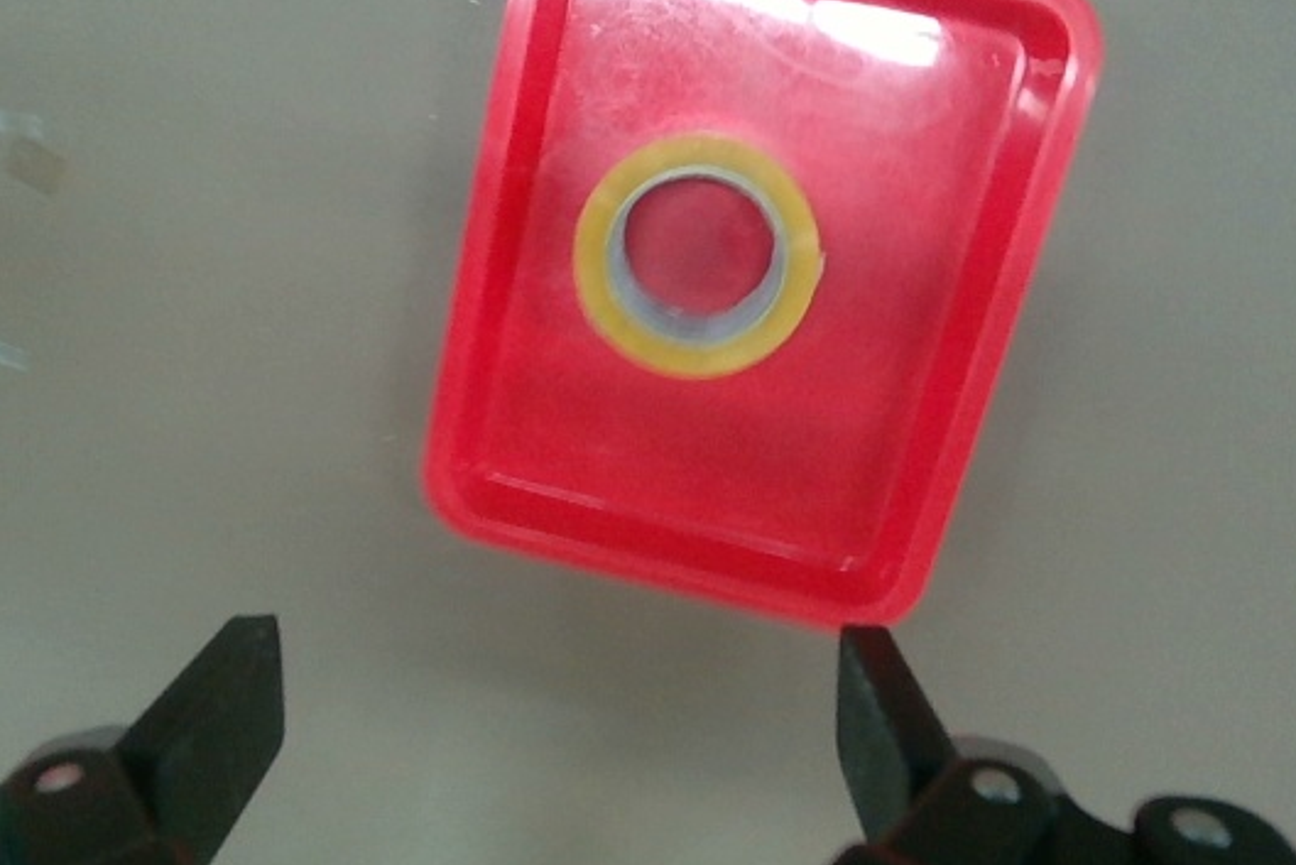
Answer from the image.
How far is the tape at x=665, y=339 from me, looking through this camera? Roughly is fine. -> 47 centimetres
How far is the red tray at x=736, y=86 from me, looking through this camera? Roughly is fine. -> 46 centimetres
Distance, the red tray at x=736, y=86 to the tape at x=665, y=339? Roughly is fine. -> 13 centimetres
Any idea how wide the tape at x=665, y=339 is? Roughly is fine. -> 12 centimetres
